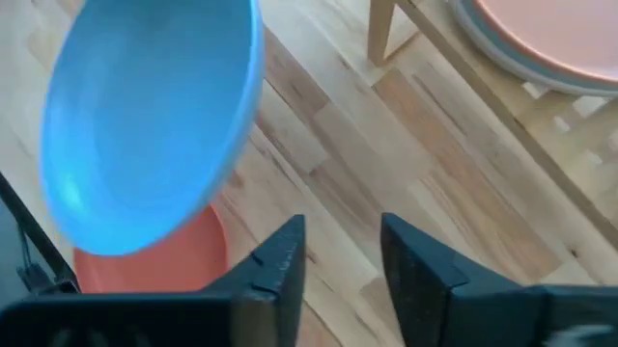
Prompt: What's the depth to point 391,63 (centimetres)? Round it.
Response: Close to 37 cm.

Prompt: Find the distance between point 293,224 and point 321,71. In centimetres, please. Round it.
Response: 32 cm

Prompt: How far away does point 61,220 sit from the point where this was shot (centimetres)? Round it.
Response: About 19 cm.

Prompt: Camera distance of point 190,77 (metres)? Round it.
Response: It's 0.19 m away.

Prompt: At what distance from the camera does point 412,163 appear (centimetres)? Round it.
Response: 36 cm.

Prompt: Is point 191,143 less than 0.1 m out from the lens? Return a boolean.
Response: false

